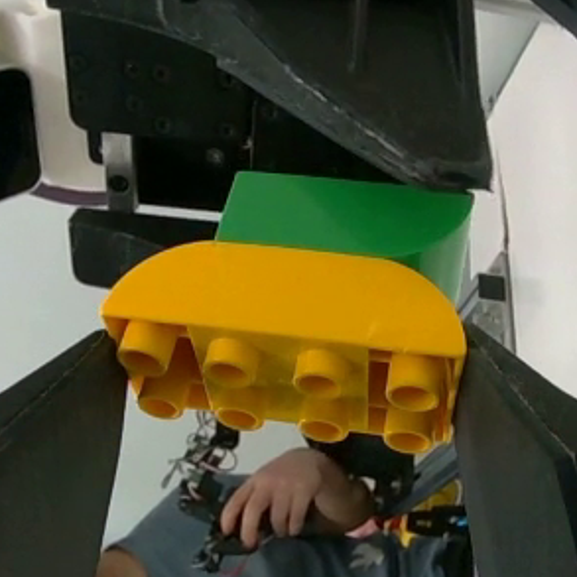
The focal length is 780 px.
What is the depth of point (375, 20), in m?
0.181
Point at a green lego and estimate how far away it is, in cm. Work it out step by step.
Location: (416, 227)
Opposite edges: (232, 188), (465, 248)
Apparent span = √((465 - 232)² + (248 - 188)²) = 241 px
Actual span ≈ 4.8 cm
Depth = focal length · actual span / apparent span = 780 · 4.8 / 241 = 15.5 cm
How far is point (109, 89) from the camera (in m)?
0.220
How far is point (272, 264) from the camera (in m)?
0.141
